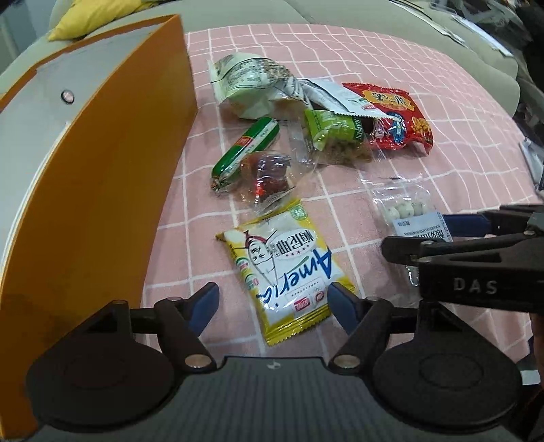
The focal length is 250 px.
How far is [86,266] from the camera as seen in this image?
9.6 centimetres

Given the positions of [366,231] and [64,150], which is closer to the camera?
[64,150]

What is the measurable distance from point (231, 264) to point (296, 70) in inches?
10.39

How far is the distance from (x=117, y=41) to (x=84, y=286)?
222 millimetres

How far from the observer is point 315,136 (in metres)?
0.19

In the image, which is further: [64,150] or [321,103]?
[321,103]

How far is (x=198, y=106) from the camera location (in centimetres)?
24.3

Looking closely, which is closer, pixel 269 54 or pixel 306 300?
pixel 306 300

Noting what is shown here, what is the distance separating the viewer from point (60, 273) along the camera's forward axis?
0.251 feet

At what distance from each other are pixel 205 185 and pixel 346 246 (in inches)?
4.70

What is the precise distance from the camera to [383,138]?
0.21 meters

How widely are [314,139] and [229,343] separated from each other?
158mm

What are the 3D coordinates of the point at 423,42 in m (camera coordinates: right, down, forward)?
(0.396, -0.489, 0.448)

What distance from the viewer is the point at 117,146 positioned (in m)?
0.11

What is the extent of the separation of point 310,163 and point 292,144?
2.4 centimetres

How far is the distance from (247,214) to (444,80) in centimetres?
44.7

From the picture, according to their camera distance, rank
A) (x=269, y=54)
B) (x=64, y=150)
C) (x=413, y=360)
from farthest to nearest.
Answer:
(x=269, y=54) > (x=64, y=150) > (x=413, y=360)

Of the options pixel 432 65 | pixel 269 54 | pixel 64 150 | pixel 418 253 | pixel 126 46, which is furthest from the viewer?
pixel 432 65

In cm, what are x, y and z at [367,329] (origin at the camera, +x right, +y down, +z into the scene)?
(3.1, 3.4, 7.6)

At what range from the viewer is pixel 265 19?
413 mm

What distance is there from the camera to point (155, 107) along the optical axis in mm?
148

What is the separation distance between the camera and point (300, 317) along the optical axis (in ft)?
0.48

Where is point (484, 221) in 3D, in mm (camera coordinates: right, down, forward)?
(152, -4, 137)
